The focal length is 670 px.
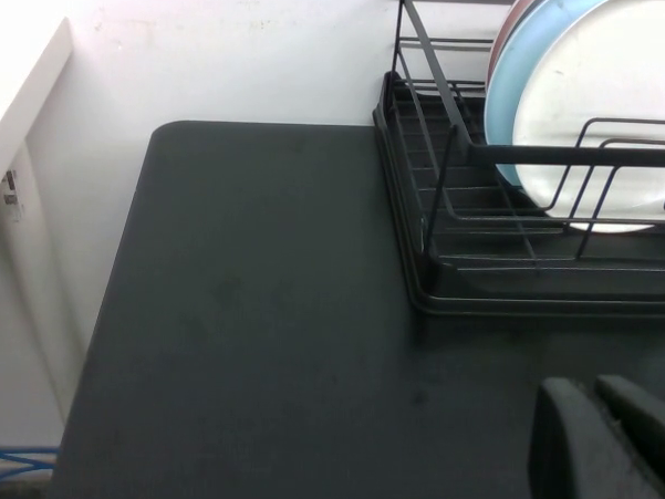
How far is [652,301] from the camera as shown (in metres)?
0.49

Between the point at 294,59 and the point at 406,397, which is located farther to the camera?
the point at 294,59

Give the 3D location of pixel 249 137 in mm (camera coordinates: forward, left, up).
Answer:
(661, 82, 111)

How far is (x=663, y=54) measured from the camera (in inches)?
19.97

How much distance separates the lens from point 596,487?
0.256 feet

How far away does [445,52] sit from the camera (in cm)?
68.1

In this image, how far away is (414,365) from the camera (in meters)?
0.43

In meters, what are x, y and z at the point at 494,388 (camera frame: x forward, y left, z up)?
(0.424, -0.102, -0.088)

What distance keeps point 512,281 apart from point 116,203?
17.78 inches

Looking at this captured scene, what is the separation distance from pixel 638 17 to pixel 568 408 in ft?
1.56

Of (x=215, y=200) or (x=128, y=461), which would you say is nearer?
(x=128, y=461)

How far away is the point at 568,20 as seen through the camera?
480 mm

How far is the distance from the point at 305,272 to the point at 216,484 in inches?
7.30

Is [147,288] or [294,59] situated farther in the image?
[294,59]

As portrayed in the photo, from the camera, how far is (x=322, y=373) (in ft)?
1.39

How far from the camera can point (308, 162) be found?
629 mm

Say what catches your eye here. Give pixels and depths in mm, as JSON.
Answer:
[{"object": "rack", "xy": [442, 282], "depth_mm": 473}]

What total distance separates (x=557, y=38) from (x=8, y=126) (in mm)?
413
